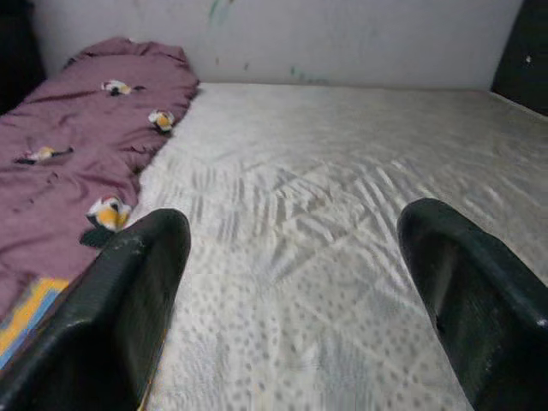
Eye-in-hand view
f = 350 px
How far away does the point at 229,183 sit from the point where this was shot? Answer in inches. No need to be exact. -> I'd say 28 inches.
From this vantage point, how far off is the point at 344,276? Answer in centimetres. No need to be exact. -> I'd say 51 centimetres.
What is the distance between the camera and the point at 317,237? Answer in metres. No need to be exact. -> Estimated at 0.58 metres.
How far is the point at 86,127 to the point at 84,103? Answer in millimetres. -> Roughly 177 millimetres.
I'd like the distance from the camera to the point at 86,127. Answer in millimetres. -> 865 millimetres.
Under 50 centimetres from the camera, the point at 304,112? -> nope
